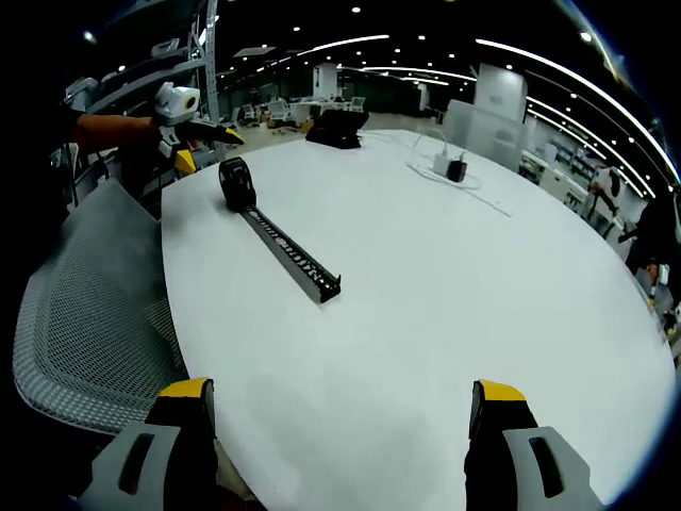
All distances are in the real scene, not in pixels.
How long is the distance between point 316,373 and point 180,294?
0.604 feet

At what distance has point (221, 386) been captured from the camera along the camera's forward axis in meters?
0.150

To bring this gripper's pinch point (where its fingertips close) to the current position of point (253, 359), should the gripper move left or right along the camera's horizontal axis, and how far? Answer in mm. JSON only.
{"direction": "left", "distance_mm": 79}

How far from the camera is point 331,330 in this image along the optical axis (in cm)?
19.4

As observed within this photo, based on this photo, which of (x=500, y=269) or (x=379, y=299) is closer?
(x=379, y=299)

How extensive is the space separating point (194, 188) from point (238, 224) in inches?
10.78

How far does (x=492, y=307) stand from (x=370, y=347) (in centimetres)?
14.7

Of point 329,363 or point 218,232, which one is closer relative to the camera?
point 329,363

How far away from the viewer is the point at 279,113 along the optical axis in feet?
11.325

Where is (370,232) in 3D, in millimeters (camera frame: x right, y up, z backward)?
(37, 50, -293)

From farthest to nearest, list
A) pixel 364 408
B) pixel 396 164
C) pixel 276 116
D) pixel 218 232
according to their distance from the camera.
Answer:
pixel 276 116, pixel 396 164, pixel 218 232, pixel 364 408

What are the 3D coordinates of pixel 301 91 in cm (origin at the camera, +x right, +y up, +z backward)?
(-97.3, 428.5, -406.0)

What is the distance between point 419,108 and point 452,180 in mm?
5678

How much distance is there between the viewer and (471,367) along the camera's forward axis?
0.164 metres

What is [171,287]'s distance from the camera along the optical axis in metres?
0.220

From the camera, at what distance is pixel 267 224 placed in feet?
0.986

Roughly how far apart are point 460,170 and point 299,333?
49.8 cm

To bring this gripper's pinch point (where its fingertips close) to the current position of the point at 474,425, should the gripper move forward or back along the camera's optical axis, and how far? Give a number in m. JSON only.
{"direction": "back", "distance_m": 0.055}

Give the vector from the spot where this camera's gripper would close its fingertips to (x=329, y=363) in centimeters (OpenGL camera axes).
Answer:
(-1.5, -1.4, -4.7)

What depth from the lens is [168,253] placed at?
26.5cm

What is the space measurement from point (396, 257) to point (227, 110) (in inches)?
224.35

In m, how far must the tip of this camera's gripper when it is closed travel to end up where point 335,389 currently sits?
0.044

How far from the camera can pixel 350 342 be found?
0.186 metres

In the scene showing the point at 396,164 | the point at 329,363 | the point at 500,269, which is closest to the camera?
the point at 329,363

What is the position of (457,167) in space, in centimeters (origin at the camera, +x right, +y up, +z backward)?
(27.2, 24.5, -44.6)

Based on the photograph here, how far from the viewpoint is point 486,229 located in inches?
12.34

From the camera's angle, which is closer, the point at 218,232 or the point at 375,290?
the point at 375,290
